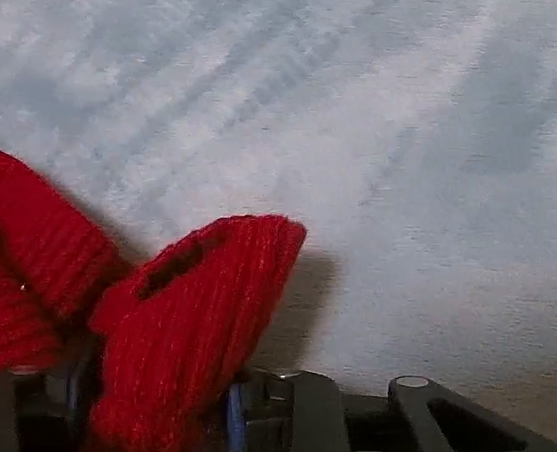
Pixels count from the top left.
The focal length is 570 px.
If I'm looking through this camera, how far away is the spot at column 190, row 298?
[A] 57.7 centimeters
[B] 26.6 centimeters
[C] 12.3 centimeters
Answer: C
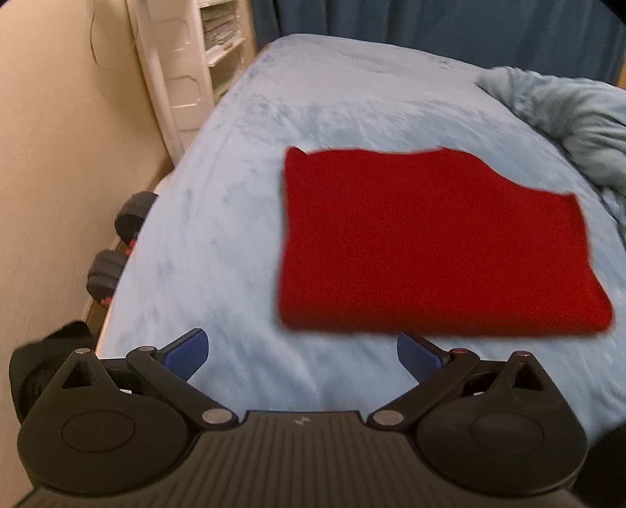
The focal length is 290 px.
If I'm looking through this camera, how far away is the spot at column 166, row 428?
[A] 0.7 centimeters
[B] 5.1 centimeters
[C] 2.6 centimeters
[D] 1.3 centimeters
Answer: B
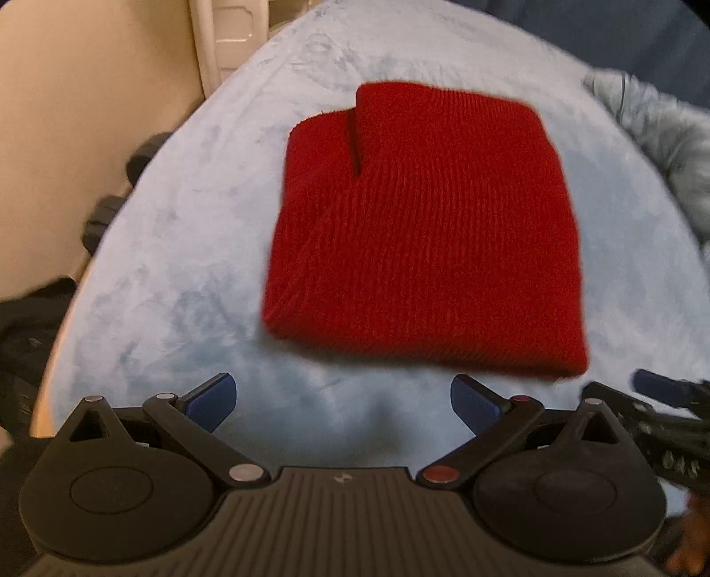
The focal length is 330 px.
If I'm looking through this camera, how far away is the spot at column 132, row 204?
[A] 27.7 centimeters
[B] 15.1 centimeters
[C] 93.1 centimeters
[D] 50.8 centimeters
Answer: A
